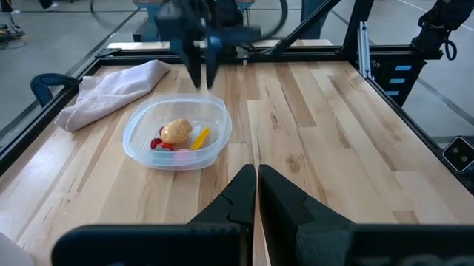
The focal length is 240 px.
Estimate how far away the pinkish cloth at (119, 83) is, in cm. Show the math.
Real size ≈ 26.5 cm
Edge pixels: (58, 114), (163, 62)
Size in pixels = √((163 − 58)² + (114 − 62)²) = 117 px
Depth = focal length × real size / size in pixels = 240 × 26.5 / 117 = 54.4 cm
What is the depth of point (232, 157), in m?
0.41
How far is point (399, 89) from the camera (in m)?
0.78
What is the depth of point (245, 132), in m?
0.47
